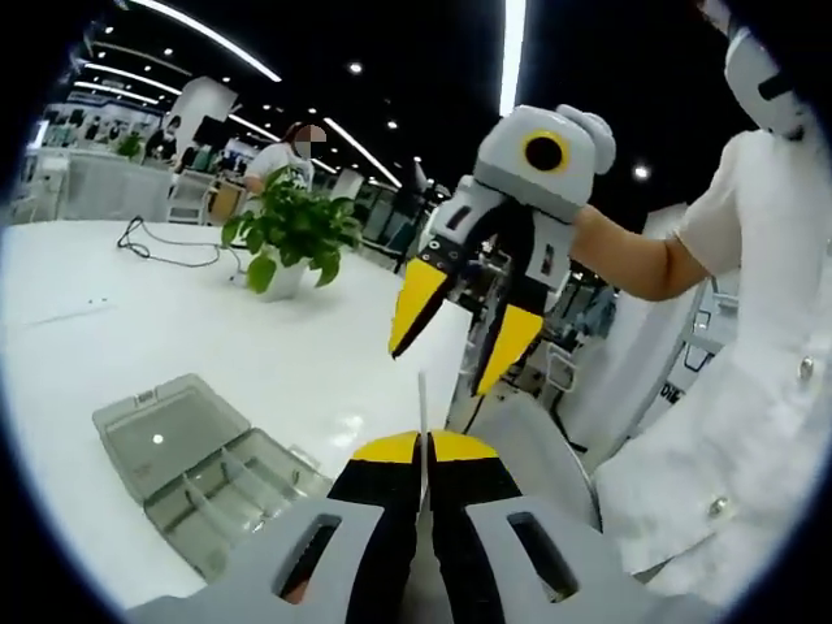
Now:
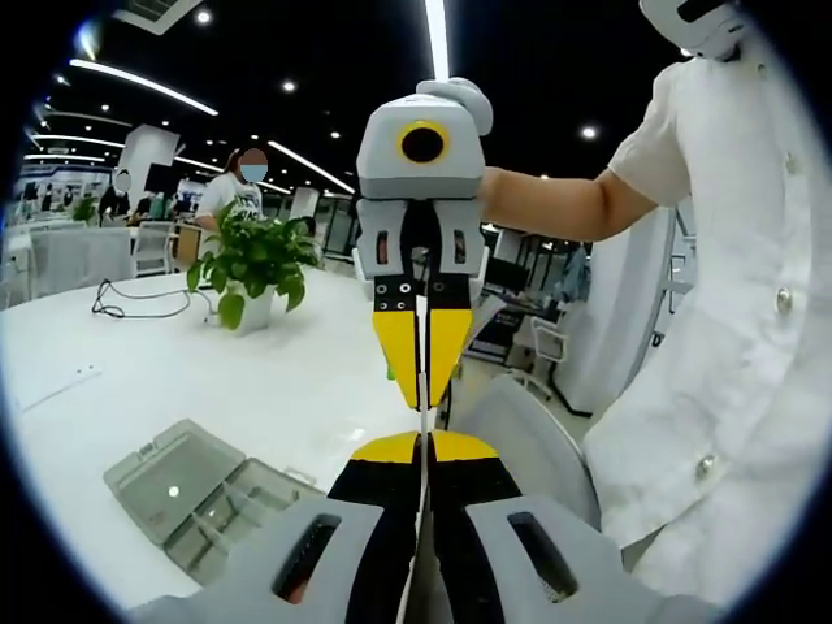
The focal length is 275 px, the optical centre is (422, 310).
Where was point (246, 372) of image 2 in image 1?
[264, 338]
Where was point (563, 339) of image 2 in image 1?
[574, 370]
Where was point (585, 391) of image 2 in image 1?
[586, 426]
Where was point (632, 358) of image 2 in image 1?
[639, 402]
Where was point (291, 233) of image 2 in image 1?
[337, 210]
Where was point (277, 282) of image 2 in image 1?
[313, 256]
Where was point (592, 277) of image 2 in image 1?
[615, 315]
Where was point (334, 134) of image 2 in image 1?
[391, 124]
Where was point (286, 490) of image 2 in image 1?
[287, 469]
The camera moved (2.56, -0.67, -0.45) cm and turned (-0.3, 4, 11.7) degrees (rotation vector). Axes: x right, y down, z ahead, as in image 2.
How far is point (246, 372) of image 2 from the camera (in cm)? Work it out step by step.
In image 1: (264, 338)
Lens distortion: too large to triangulate
Estimated depth: about 42.8 cm
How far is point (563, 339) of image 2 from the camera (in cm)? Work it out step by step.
In image 1: (574, 370)
Lens distortion: too large to triangulate
Estimated depth: about 224.2 cm
